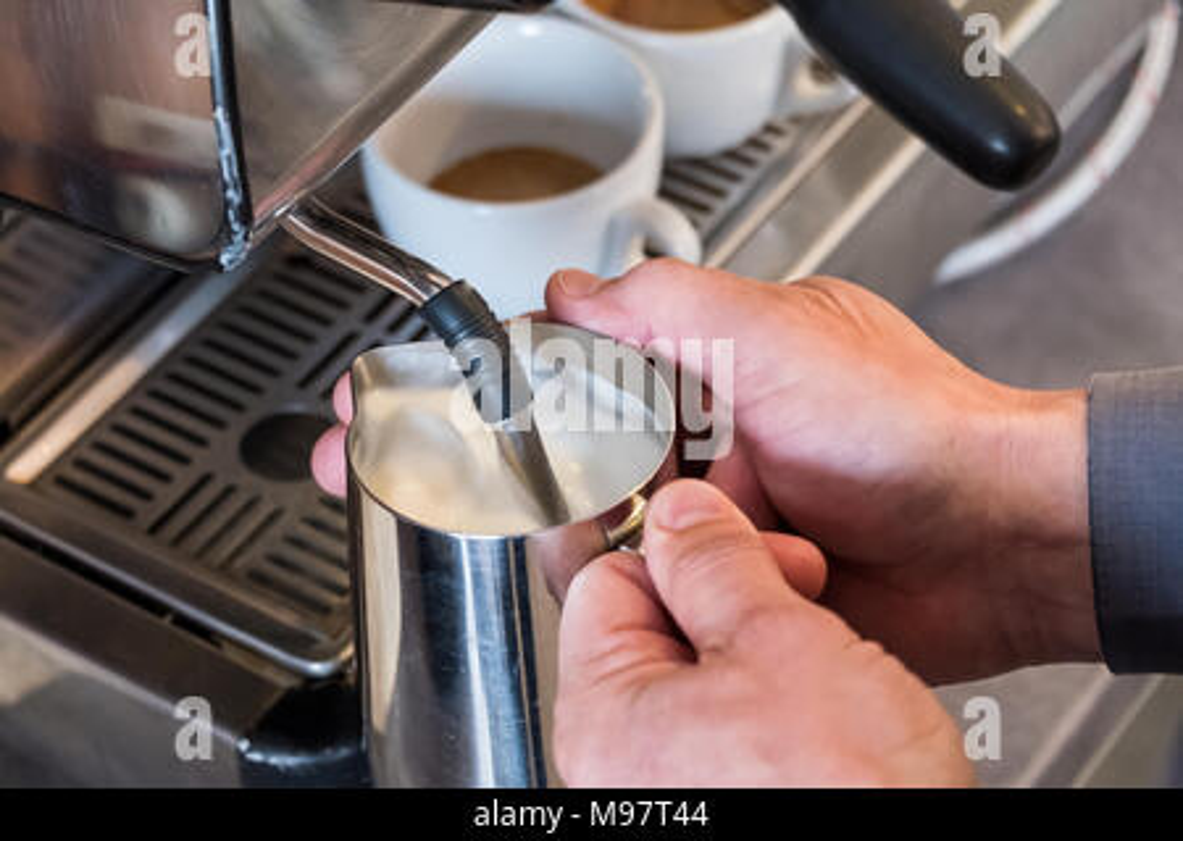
Is it point column 863, row 329 or the white espresso cup near column 529, row 114 that's farther from the camera?
a) the white espresso cup near column 529, row 114
b) point column 863, row 329
a
What distance separates the stainless steel milk pitcher from the camera?
a) 0.575 m
b) 1.040 m
a
Find the real distance, not the image one, between the steam wand near column 456, row 332 and the white espresso cup near column 529, row 114.
a) 0.250 m
b) 0.060 m
c) 0.123 m
d) 0.029 m
a
Give me the range from the camera to the steam wand.
a) 0.177 m
b) 0.395 m
c) 0.264 m
d) 0.589 m
d
Quick one: depth of point column 1060, row 516?
a) 2.022 m
b) 0.729 m
c) 1.214 m
d) 0.438 m
b
From where this photo was taken, how far away is point column 853, row 332?
a) 0.712 m
b) 1.312 m
c) 2.415 m
a
From where this photo was taken, how far away is point column 490, row 561?
a) 0.578 m
b) 0.892 m
c) 1.377 m
a
How far does point column 863, row 329 sit from the stainless steel milk pitcher near column 485, row 545?
a) 0.181 m
b) 0.300 m
a
